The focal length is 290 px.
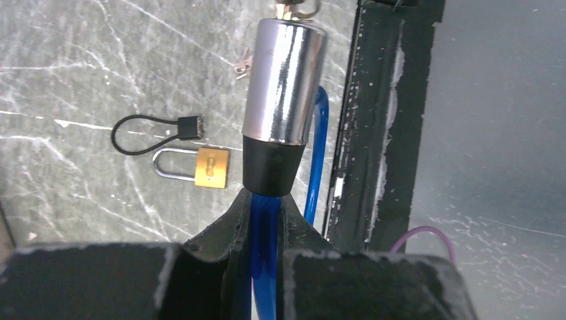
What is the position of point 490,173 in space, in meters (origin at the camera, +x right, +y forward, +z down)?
(0.319, 0.435, 0.017)

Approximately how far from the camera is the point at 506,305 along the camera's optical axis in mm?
429

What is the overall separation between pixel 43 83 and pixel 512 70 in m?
0.729

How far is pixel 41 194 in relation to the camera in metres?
0.436

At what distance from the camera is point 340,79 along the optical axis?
1.452 feet

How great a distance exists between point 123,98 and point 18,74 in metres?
0.169

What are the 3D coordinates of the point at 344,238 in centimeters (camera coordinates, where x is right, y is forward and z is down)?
(9.3, 43.3, 11.5)

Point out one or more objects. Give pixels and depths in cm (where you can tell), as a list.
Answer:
- blue cable (264,267)
- lock cylinder (284,93): 9.9 cm
- key (288,9)

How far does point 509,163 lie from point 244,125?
49.0 cm

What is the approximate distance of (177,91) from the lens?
1.449 ft

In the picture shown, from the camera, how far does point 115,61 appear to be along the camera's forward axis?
443mm

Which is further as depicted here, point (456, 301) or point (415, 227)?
point (415, 227)

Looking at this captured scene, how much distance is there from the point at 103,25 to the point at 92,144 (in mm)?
186

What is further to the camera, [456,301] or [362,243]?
[362,243]

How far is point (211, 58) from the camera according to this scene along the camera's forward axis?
44.3cm

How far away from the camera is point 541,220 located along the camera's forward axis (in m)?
0.434

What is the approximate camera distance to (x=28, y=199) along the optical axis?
0.436 metres
